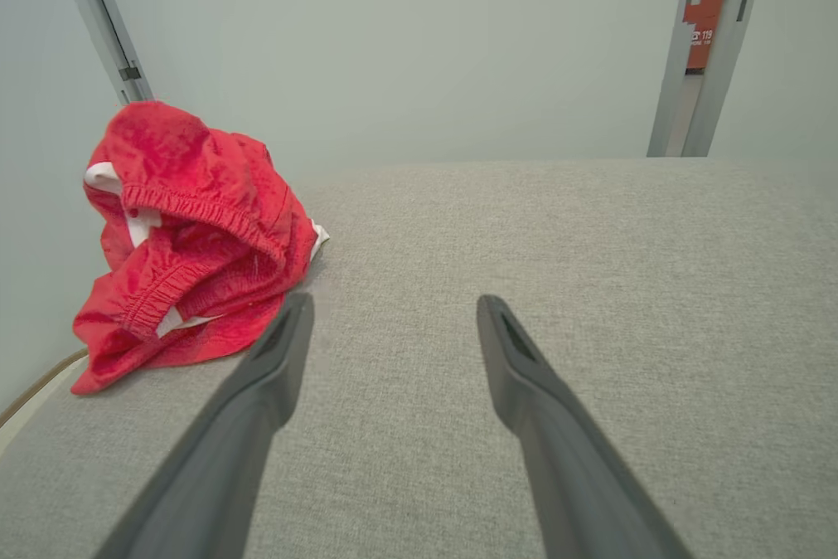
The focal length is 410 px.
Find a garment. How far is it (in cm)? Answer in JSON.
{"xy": [214, 239], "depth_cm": 26.8}
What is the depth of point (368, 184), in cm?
46.3
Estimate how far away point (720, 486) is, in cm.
16.8
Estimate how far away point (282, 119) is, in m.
0.796
